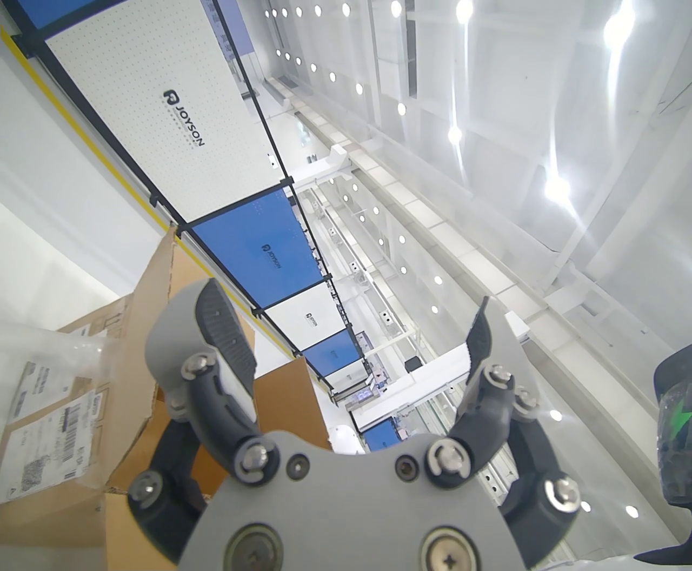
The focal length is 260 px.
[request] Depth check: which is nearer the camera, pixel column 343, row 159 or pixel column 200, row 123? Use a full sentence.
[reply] Looking at pixel column 343, row 159 and pixel column 200, row 123, what sits nearer the lens is pixel column 200, row 123.
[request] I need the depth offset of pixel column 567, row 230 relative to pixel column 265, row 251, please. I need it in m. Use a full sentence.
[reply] The distance from the camera to pixel column 567, row 230 exceeds that to pixel column 265, row 251 by 1.19 m.
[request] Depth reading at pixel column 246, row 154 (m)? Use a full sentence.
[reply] The range from the camera to pixel column 246, row 154 is 2.20 m.
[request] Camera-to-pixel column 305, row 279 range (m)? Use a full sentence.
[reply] From where the picture was taken, pixel column 305, row 279 is about 3.52 m away.
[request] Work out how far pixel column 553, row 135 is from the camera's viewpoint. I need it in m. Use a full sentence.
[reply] Pixel column 553, row 135 has a depth from the camera of 3.69 m.
